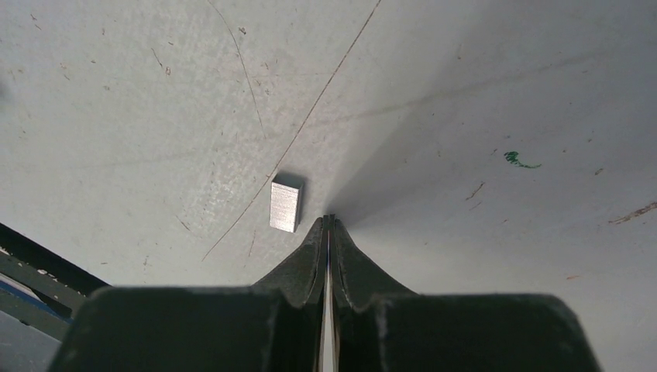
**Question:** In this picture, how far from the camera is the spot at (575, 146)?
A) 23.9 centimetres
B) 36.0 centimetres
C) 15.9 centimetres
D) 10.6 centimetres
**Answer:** D)

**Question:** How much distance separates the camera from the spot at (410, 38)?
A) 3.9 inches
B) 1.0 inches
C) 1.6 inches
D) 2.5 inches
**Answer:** A)

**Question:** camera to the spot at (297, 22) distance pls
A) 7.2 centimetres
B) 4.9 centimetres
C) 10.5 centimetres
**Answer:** C)

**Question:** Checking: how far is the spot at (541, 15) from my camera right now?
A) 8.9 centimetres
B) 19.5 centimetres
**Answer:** A)

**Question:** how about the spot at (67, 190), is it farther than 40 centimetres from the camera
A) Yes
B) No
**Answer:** B)

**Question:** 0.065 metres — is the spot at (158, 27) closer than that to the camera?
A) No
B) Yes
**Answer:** A)

